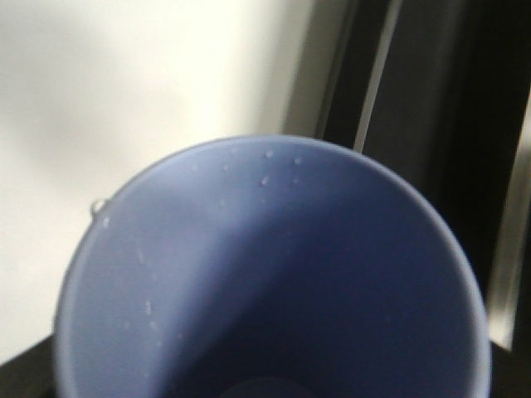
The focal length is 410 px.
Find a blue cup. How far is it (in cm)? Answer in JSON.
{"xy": [271, 265], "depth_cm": 12.6}
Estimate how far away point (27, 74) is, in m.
0.310
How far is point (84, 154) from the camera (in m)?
0.316
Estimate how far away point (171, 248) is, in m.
0.108
